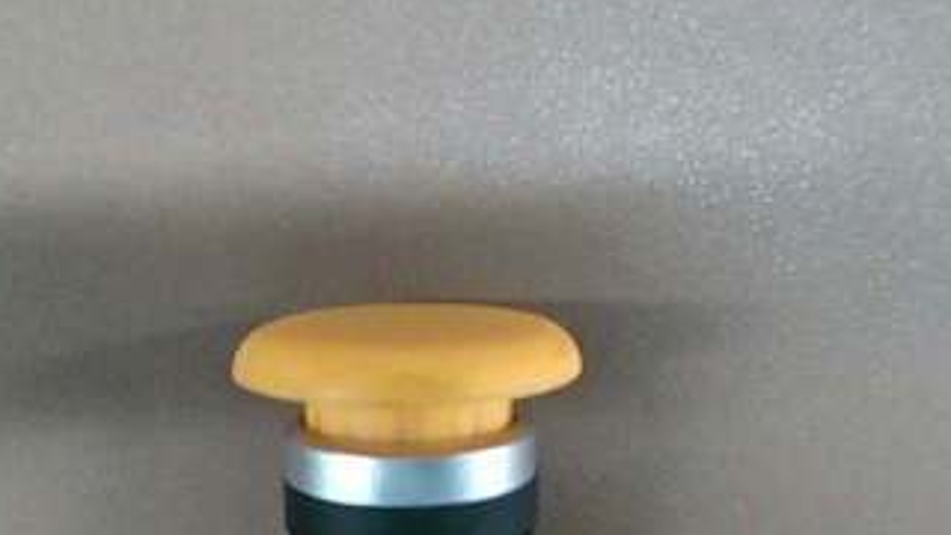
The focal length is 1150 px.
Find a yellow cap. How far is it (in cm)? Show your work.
Position in the image: (411, 373)
Edge pixels: (233, 377), (578, 377)
Span in the image = 578 − 233 = 345 px
Real span ≈ 3.9 cm
Depth = focal length × real span / span in the image = 1150 × 3.9 / 345 = 13.0 cm
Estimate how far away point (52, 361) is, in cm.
15.1
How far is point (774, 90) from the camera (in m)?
0.147
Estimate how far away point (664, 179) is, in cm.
14.8
